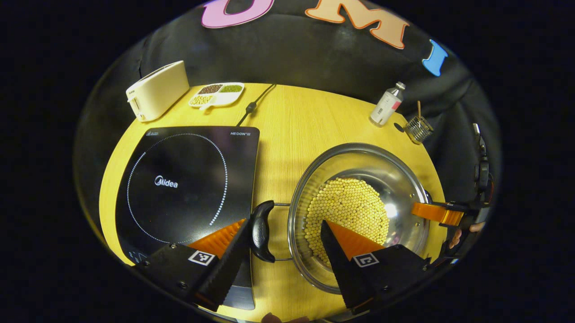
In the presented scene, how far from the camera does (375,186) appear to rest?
0.779ft

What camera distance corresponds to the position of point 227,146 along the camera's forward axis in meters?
0.21

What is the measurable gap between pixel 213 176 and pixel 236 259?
12.6 cm

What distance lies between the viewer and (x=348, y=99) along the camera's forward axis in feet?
1.54

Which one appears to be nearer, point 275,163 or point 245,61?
point 275,163

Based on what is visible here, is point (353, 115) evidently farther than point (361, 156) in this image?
Yes

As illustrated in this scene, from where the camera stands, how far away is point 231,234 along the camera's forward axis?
4.22 inches

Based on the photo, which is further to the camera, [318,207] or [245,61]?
[245,61]

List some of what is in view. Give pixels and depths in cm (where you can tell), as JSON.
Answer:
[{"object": "steel pot", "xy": [386, 168], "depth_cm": 22.0}, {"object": "black induction cooktop", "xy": [179, 179], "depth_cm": 15.9}, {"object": "white toaster", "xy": [157, 89]}]

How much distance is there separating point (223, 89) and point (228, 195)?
38.4cm

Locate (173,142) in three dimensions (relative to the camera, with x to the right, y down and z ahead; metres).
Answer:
(-0.199, -0.041, 0.189)

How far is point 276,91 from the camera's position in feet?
1.35

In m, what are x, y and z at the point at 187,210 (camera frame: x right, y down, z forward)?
(-0.127, 0.067, 0.139)

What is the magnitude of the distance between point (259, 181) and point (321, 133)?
0.19 metres

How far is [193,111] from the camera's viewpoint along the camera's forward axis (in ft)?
1.01

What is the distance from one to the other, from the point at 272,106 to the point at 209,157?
24.8cm

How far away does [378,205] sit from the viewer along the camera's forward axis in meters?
0.22

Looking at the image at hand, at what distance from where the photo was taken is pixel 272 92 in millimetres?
405
